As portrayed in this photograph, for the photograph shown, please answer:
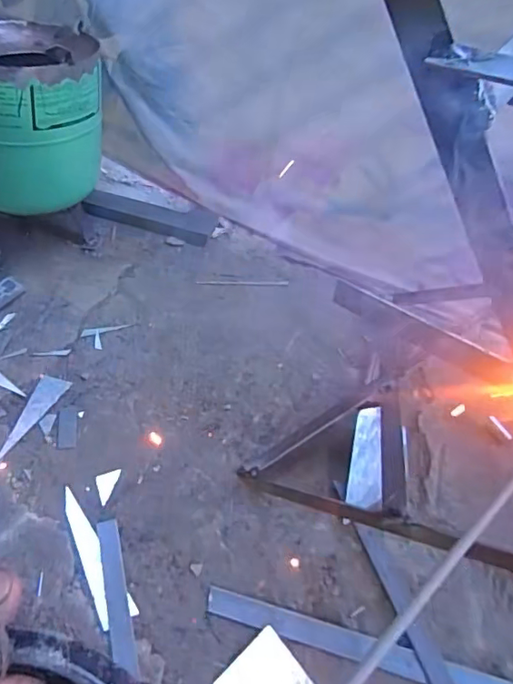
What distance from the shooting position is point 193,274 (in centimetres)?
92.0

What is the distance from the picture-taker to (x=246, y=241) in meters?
0.993

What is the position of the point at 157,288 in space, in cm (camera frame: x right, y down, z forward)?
(-17.7, -10.0, 88.1)

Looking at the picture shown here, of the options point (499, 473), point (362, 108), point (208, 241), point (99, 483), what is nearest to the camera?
point (99, 483)

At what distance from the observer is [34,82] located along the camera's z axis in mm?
601

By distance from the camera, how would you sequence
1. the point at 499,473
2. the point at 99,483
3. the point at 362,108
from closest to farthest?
the point at 99,483 → the point at 499,473 → the point at 362,108

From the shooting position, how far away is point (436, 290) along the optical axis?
35.94 inches

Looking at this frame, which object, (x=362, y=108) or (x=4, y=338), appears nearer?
(x=4, y=338)

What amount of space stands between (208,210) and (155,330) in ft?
0.993

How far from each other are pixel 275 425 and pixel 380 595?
21.7 centimetres

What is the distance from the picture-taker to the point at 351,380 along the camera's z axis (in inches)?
32.70

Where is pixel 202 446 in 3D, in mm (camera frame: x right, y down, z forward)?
(-78, 131, 716)

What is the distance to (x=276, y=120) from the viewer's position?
2.983 feet

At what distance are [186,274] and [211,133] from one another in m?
0.283

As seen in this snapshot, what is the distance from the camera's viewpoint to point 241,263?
3.176ft

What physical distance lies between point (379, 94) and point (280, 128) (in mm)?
176

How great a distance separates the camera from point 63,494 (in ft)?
2.109

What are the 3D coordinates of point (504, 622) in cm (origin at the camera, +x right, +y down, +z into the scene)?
(24.8, 28.1, 66.4)

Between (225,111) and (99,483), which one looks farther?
(225,111)

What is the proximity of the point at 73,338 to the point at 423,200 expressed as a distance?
2.074 feet

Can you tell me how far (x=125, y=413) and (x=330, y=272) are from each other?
45.9 centimetres

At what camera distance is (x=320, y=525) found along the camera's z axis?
0.681m

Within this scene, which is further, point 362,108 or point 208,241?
point 208,241
